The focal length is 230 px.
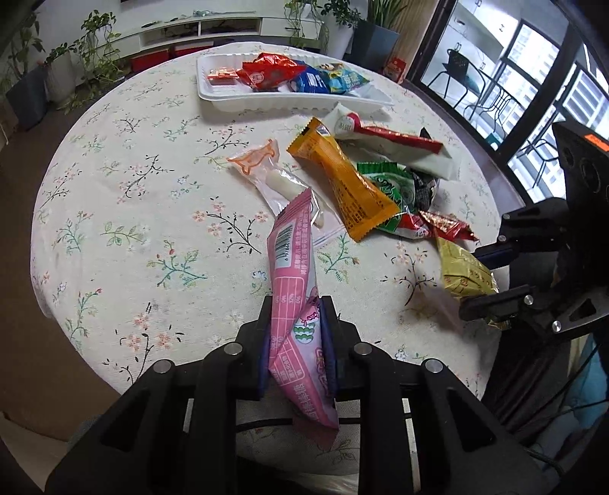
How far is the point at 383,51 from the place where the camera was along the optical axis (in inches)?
64.15

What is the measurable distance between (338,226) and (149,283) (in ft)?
0.556

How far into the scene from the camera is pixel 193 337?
0.465ft

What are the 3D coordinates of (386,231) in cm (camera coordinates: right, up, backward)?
(8.7, 1.3, -21.9)

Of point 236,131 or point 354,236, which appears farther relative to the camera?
point 236,131

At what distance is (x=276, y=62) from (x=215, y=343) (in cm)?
34.4

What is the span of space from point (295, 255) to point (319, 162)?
0.477 feet

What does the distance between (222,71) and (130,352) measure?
1.369ft

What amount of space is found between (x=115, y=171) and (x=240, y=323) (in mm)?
221

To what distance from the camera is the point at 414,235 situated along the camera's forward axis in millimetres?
211

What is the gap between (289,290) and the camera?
0.323 ft

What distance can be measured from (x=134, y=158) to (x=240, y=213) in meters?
0.156

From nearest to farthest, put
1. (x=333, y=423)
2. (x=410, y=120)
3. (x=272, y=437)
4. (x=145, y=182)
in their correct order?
(x=333, y=423) < (x=272, y=437) < (x=145, y=182) < (x=410, y=120)

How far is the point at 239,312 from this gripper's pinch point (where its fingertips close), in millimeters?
51

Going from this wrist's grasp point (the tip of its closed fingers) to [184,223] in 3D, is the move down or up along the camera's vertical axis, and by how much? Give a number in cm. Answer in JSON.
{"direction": "up", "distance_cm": 5.3}

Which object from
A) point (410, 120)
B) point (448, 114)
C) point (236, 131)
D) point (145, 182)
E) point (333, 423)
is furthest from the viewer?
point (448, 114)

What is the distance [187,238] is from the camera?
179mm

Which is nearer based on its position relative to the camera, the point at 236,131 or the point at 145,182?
the point at 145,182

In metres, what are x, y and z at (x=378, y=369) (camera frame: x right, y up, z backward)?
(0.025, -0.038, -0.062)

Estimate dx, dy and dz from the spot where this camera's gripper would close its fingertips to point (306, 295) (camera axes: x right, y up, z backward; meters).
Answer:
(0.004, 0.013, 0.030)

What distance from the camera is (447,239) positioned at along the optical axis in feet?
0.652

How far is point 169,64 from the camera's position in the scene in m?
0.353

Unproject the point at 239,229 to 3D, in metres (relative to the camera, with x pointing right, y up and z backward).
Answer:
(-0.048, 0.013, -0.192)

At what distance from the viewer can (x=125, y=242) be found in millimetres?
164

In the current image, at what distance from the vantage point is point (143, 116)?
0.252 meters

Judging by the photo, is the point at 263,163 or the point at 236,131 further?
the point at 236,131

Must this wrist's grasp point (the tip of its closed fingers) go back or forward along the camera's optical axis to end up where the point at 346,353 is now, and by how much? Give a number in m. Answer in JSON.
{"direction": "back", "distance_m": 0.057}
